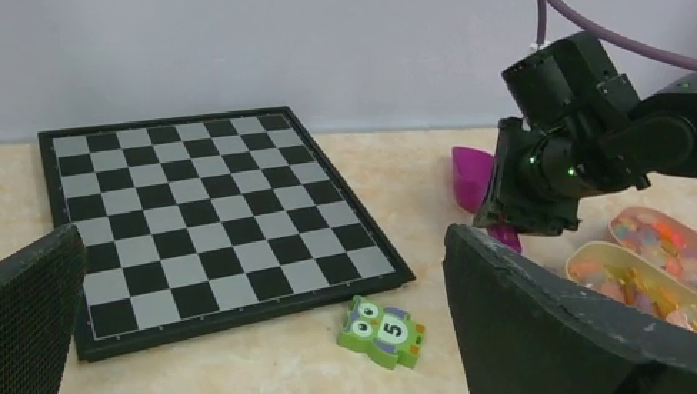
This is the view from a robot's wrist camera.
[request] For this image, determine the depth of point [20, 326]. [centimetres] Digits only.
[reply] 10.2
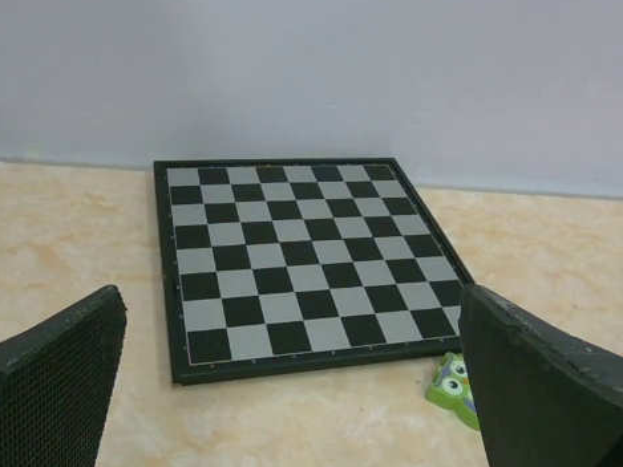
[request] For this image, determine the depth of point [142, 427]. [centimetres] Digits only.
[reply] 44.9
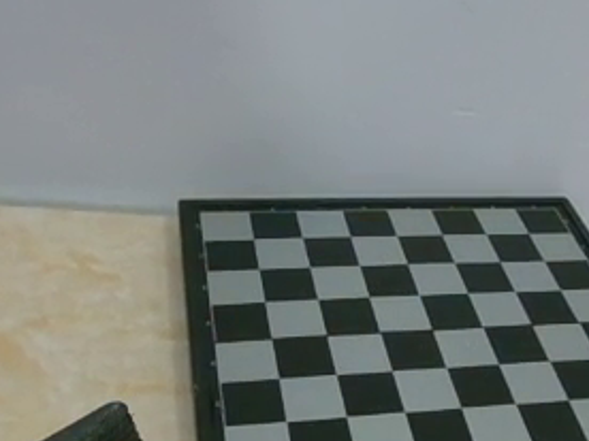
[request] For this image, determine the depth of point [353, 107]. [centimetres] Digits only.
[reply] 71.2
